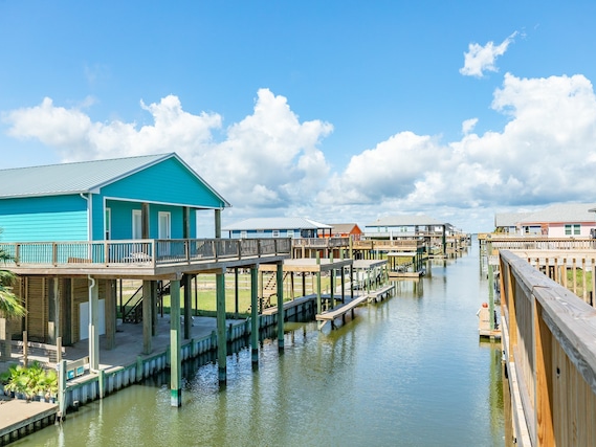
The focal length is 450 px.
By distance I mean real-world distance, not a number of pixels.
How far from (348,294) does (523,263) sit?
112 ft

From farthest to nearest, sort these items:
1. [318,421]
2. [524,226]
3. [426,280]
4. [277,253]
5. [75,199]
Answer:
[524,226] → [426,280] → [277,253] → [75,199] → [318,421]

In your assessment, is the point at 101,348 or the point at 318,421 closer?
the point at 318,421

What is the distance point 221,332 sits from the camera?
60.8ft

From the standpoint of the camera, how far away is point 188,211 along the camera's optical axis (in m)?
24.0

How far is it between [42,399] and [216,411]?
217 inches

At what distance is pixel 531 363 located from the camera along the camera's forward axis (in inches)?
163

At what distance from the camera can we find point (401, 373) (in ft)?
63.5

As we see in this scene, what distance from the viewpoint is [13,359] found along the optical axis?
17.2 m

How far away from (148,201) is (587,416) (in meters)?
20.0

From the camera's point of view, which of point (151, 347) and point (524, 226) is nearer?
point (151, 347)

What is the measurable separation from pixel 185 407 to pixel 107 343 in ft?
18.4

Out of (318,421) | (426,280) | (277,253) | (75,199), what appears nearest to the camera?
(318,421)

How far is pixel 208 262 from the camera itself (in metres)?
17.2

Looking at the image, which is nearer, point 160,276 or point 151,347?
point 160,276

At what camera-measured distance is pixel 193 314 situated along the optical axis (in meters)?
28.4

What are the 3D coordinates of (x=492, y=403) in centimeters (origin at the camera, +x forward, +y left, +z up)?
(1610, -686, -635)

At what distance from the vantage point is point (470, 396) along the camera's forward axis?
16769 mm

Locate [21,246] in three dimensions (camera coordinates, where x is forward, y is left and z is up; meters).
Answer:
(16.80, 10.32, -0.86)

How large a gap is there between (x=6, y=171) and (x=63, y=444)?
17379 millimetres

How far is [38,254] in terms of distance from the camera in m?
16.4

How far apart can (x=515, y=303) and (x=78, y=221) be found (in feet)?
53.5

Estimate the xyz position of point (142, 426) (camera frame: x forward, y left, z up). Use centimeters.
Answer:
(1410, 484, -634)
